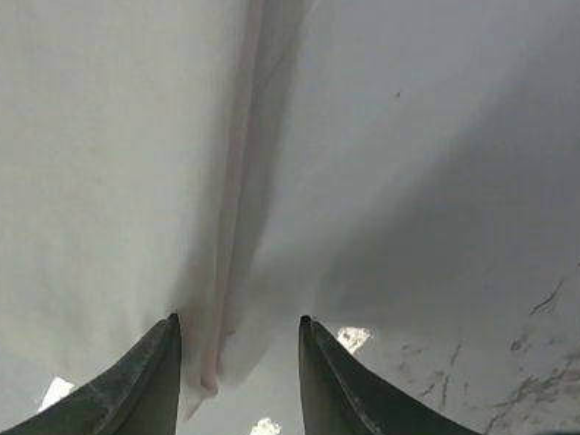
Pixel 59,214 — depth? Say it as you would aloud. seventeen centimetres
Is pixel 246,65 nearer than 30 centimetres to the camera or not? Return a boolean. true
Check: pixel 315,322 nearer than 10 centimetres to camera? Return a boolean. false
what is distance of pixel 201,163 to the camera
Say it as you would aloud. fifteen centimetres
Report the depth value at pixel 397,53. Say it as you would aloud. thirteen centimetres
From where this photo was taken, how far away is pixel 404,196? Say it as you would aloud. fourteen centimetres
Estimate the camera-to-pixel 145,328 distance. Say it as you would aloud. seventeen centimetres
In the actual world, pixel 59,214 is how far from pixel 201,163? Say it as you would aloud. five centimetres
